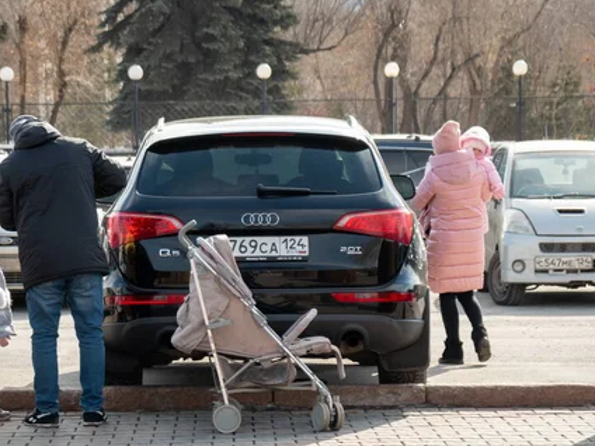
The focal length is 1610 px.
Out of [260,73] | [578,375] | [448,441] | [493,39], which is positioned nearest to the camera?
[448,441]

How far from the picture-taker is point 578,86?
5830cm

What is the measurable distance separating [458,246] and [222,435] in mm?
3113

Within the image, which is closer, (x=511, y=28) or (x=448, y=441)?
(x=448, y=441)

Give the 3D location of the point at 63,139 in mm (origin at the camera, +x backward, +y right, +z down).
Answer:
(-8791, -1279, -457)

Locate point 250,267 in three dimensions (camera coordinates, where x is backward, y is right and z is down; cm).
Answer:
(-890, -26, 24)

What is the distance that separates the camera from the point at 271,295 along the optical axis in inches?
350

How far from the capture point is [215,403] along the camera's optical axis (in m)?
8.57

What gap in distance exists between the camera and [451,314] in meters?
11.0

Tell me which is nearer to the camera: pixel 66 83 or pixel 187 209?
pixel 187 209

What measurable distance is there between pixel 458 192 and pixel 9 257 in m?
6.11

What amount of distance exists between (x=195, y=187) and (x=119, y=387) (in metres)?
1.27

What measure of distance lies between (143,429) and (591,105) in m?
44.8

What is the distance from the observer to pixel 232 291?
27.3 feet

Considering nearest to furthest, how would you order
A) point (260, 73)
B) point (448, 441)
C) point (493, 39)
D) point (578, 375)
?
point (448, 441), point (578, 375), point (260, 73), point (493, 39)

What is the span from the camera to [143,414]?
9211 mm

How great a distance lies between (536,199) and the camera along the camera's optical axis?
16533 mm

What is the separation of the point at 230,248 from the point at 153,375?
2.47 m

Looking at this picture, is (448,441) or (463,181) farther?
(463,181)

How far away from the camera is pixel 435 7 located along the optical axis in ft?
173

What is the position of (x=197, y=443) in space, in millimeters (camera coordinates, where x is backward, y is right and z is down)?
(-8206, -512, 1129)

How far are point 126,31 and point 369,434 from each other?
42608 mm

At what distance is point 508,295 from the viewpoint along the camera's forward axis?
1636 centimetres
